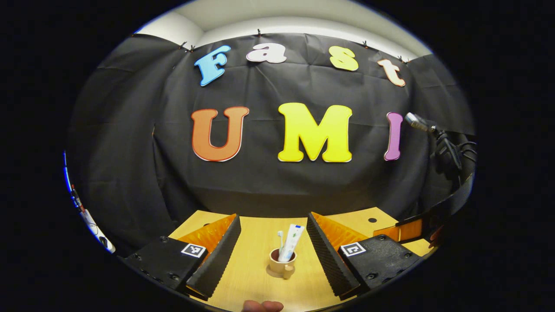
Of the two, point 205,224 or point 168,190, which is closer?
point 205,224

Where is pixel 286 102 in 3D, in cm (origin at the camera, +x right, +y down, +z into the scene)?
(4.4, -29.7, 58.2)

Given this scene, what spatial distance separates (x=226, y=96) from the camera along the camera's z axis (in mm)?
591

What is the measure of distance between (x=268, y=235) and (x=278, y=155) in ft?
1.292

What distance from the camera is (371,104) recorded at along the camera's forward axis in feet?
1.814

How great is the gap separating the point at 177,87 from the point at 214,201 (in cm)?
74.8

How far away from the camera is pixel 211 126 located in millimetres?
594

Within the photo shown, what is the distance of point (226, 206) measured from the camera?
0.618 m

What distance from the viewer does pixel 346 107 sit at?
0.561m

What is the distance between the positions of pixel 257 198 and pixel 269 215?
11.6 cm

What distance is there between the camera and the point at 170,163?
1.837 feet

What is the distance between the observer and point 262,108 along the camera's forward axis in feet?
1.951

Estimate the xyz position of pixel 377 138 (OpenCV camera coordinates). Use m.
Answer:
(0.512, -0.124, 0.568)

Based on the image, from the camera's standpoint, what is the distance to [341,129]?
0.573 m

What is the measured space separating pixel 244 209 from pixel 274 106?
564 mm

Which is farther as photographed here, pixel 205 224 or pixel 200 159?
pixel 200 159

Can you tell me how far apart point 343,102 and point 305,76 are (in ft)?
0.780

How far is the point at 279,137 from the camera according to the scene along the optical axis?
60.1 centimetres

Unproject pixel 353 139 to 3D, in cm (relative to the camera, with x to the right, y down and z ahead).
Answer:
(35.8, -10.9, 57.5)

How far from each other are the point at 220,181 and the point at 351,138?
0.652 meters
